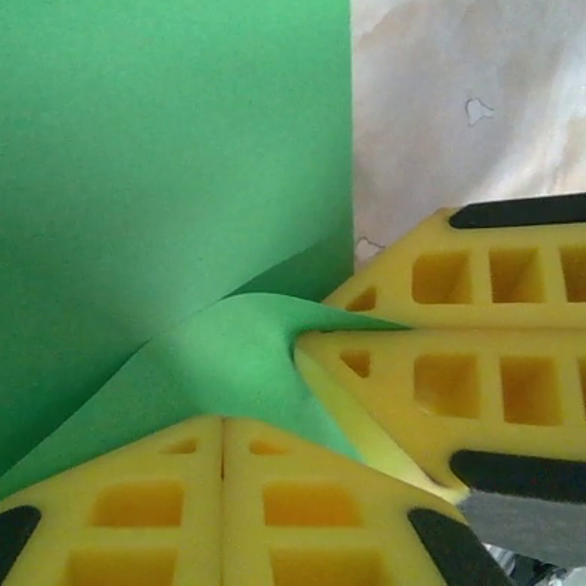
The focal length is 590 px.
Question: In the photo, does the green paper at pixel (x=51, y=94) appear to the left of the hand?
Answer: Yes

